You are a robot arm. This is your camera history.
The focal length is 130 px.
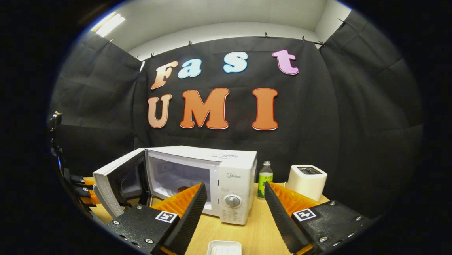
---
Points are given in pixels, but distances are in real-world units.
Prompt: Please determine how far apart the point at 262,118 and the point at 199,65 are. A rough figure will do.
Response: Approx. 0.67 m.

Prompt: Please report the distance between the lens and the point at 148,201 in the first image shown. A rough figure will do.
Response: Approx. 0.34 m.

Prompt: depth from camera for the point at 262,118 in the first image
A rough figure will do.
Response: Approx. 0.72 m.

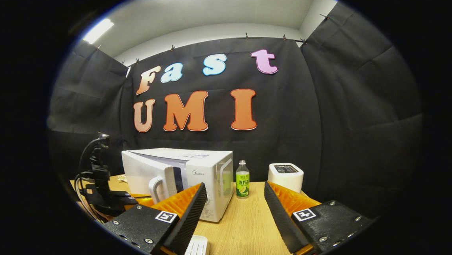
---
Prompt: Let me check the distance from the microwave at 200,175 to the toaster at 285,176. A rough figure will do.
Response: Approx. 0.29 m.

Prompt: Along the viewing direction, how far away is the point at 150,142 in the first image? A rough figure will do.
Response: Approx. 0.89 m.

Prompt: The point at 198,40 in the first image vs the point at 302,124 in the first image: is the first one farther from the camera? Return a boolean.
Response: True

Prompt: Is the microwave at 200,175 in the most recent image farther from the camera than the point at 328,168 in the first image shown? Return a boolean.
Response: False

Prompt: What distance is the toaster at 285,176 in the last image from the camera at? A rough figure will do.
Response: Approx. 0.37 m.

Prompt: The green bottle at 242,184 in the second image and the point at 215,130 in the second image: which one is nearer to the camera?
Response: The green bottle at 242,184 in the second image.

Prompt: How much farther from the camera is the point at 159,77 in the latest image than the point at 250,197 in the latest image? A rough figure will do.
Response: Approx. 0.40 m.

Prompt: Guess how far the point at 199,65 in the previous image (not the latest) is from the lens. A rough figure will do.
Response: Approx. 0.86 m.

